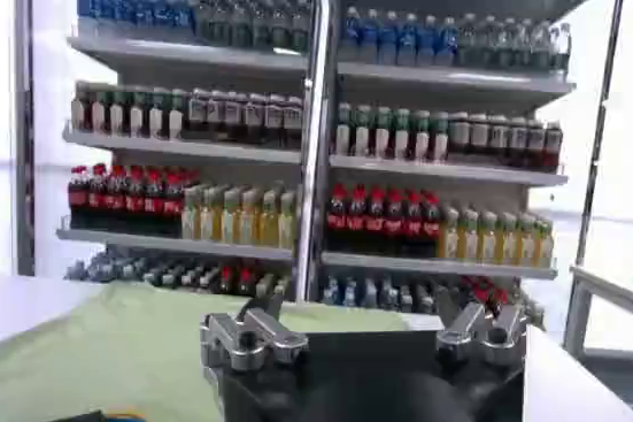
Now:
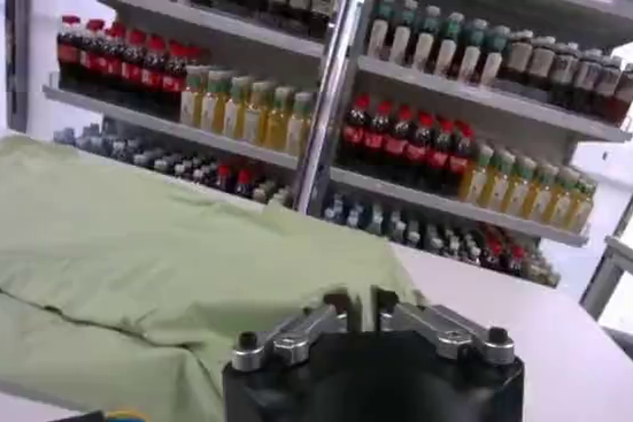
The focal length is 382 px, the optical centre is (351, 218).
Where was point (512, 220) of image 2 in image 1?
[489, 267]
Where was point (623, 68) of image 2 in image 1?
[545, 127]
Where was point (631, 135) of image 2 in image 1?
[566, 177]
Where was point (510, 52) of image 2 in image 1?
[453, 131]
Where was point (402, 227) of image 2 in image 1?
[395, 293]
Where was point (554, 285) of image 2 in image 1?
[540, 318]
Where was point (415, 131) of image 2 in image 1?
[389, 208]
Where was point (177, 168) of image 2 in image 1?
[184, 279]
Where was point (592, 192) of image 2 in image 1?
[549, 230]
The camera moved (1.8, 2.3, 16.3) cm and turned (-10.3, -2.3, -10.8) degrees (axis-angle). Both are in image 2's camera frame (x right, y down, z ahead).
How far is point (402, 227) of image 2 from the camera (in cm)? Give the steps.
Match in image 1: (395, 293)
Lens distortion: small
With the camera's turn undone = (395, 293) rotated by (10.3, 2.3, 10.8) degrees = (401, 232)
Parallax in y = 232 − 227 = 5 px, too small to triangulate
Depth by eye ≈ 129.7 cm
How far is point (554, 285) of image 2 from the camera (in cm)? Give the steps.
Match in image 1: (540, 318)
Lens distortion: small
With the camera's turn undone = (540, 318) rotated by (10.3, 2.3, 10.8) degrees = (536, 283)
Parallax in x = 536 − 554 = -18 px
Pixels from centre = 536 − 351 = 185 px
Depth = (focal length × move right − pixels from centre × move ahead) ÷ parallax = (382 × 1.8 − 185 × 16.3) ÷ (-18) = (687.6 − 3015.5) ÷ (-18) = -2327.9 ÷ (-18) = 129.3 cm
